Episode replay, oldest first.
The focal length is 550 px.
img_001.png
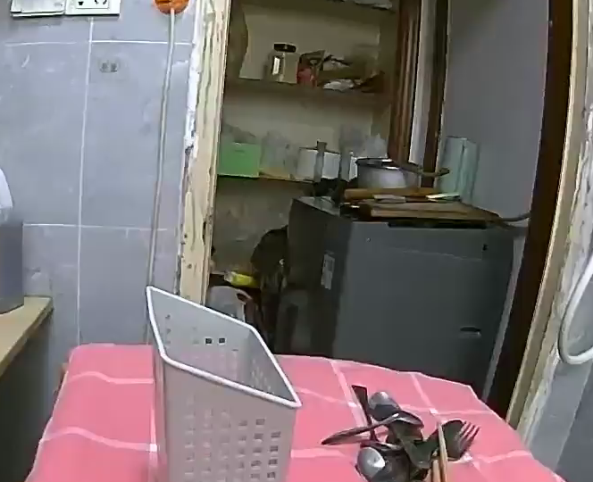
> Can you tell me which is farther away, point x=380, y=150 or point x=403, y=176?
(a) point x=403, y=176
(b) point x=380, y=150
b
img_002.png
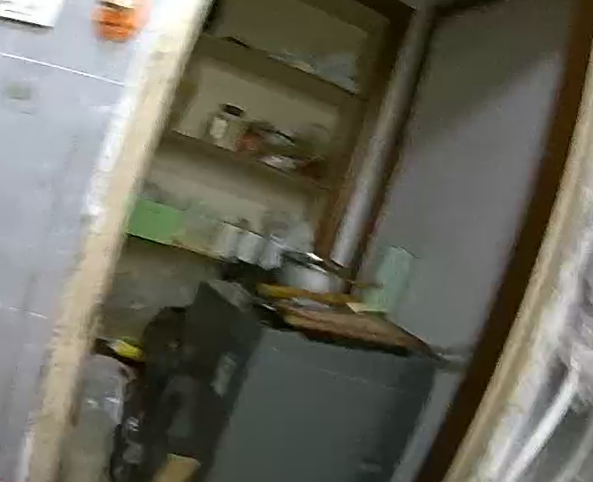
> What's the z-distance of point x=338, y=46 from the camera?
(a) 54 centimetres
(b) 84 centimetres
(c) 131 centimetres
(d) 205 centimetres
d
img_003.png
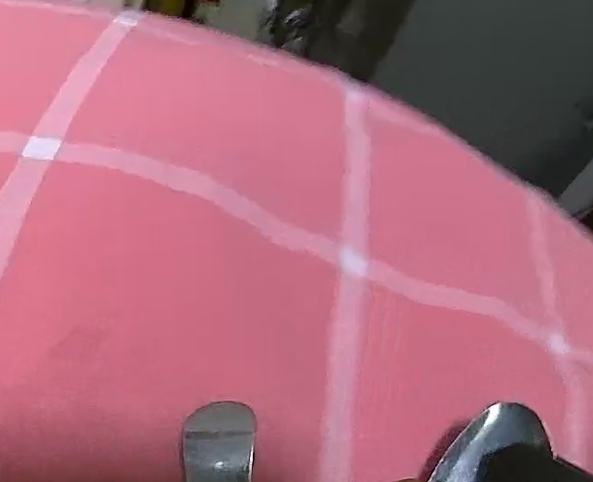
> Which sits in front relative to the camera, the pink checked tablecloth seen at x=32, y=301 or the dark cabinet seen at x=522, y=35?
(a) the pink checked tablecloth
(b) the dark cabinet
a
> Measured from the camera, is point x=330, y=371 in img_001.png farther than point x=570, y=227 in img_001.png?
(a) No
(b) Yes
a
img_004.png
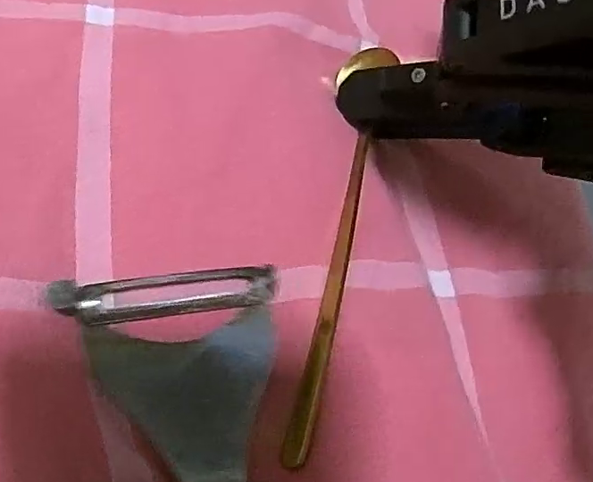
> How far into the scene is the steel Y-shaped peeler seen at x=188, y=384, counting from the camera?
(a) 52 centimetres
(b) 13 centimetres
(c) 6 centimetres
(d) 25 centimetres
b
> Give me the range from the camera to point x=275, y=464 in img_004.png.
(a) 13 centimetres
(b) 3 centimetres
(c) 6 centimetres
a
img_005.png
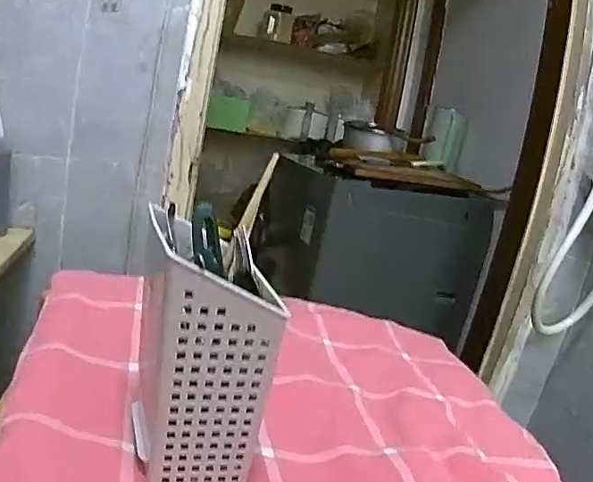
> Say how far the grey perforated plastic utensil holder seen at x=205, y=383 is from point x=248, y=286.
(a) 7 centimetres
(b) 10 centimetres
a
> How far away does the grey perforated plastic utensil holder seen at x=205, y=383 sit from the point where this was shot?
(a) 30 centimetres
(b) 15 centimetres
a
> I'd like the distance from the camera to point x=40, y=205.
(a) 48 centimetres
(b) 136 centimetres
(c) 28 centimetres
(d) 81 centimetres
d
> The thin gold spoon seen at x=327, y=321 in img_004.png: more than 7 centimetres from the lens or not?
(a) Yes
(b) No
a
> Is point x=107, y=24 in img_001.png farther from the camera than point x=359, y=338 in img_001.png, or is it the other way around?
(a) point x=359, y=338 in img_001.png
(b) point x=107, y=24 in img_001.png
a
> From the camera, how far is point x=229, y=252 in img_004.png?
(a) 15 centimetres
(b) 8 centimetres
a
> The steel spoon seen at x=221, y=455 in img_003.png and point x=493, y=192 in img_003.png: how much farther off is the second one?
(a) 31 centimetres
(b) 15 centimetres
b
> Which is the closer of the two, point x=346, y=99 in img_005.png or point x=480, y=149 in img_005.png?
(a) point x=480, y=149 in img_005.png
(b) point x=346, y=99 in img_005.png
a
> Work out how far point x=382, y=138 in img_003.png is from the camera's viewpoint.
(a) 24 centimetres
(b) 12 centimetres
a
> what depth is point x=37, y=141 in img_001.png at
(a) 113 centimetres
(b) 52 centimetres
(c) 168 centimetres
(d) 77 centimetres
d
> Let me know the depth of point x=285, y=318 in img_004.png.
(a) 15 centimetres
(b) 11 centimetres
a
